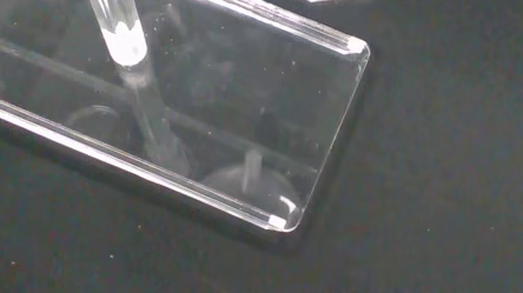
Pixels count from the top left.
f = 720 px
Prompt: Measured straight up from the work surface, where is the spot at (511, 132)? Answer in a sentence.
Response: The spot at (511, 132) is 0.0 centimeters above the work surface.

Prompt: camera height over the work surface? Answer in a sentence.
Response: The camera is 29.6 centimeters above the work surface.

